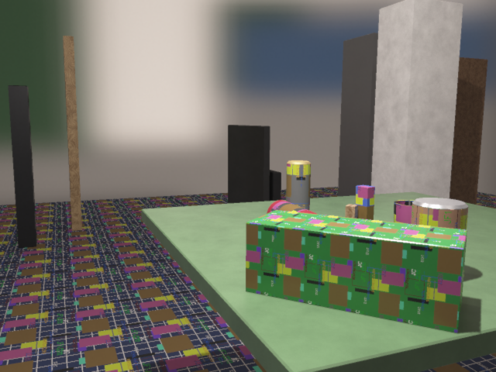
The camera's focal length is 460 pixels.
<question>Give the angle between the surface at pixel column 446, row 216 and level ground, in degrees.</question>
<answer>90 deg</answer>
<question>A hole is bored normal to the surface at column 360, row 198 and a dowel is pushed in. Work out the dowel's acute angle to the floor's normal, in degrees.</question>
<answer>90 deg</answer>
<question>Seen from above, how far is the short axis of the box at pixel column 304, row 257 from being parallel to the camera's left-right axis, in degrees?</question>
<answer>63 deg</answer>
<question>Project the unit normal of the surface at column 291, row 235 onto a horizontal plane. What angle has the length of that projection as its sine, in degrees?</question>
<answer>90 deg</answer>
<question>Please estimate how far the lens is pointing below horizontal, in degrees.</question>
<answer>8 deg</answer>
